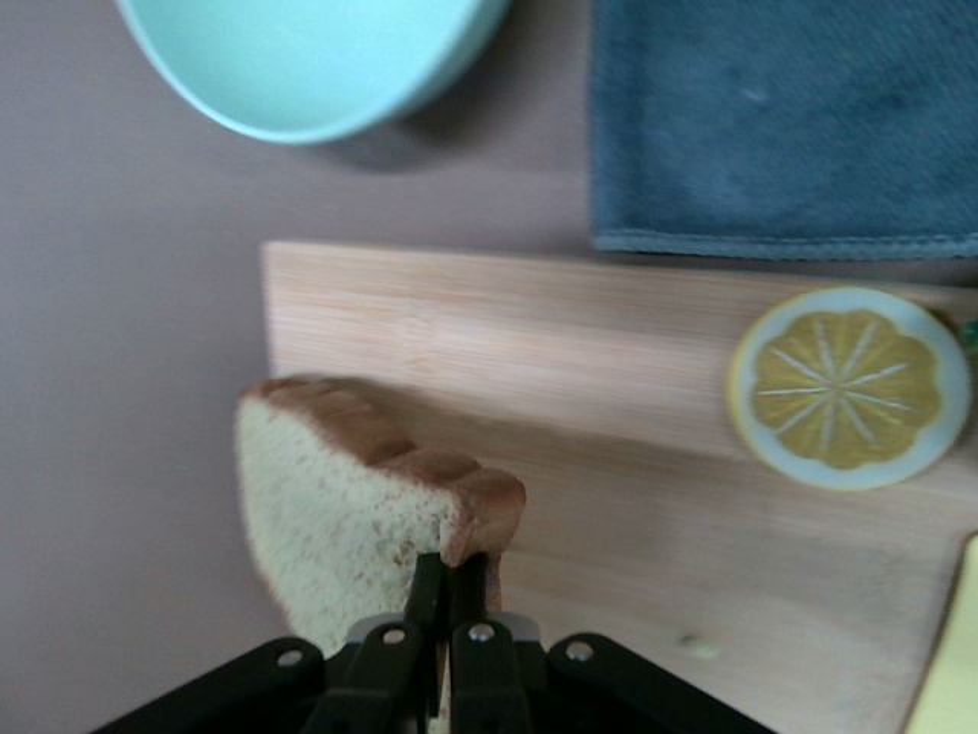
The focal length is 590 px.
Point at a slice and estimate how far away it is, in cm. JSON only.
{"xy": [850, 383], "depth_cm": 16.1}
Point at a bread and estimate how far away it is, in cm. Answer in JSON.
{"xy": [344, 500], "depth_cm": 18.2}
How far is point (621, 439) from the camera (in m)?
0.195
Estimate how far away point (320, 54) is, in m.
0.198
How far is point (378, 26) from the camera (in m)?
0.193
